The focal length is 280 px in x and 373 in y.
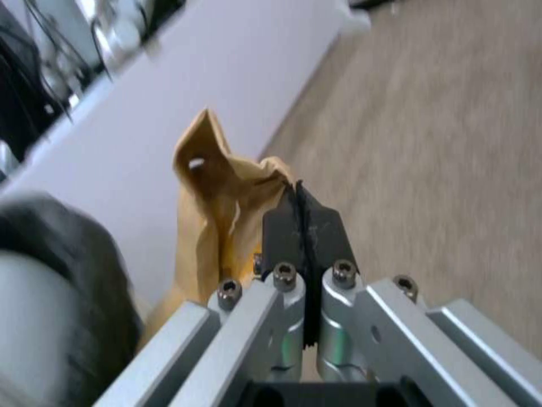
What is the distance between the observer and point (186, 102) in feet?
2.485

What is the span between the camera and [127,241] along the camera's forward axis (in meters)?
0.678

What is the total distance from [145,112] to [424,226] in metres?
0.663

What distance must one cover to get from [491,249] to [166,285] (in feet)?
2.395

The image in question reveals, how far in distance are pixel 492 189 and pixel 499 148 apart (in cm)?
8.6

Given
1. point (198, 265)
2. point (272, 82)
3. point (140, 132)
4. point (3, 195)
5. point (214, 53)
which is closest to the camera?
point (198, 265)

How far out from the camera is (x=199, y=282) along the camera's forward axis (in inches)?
7.08

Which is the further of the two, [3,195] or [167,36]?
[167,36]

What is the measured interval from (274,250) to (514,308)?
1.522 ft

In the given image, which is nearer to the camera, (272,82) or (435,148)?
(435,148)

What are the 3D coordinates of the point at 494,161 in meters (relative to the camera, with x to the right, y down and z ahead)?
(0.435, -0.061, 0.535)

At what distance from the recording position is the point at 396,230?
1.830 ft

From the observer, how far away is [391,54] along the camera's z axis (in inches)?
37.06

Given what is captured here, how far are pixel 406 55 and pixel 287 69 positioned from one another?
39.9cm

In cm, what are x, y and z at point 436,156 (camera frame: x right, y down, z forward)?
(36.8, -7.9, 61.1)

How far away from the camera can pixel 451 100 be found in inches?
26.76

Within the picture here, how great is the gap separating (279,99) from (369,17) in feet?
1.797

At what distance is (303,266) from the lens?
99 mm

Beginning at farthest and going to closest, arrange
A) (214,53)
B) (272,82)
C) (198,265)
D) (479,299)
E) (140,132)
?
(272,82) → (214,53) → (140,132) → (479,299) → (198,265)

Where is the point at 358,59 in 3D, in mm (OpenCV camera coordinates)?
(327, -407, 1039)

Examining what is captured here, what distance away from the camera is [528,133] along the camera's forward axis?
1.743 feet

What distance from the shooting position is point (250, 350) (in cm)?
6.6
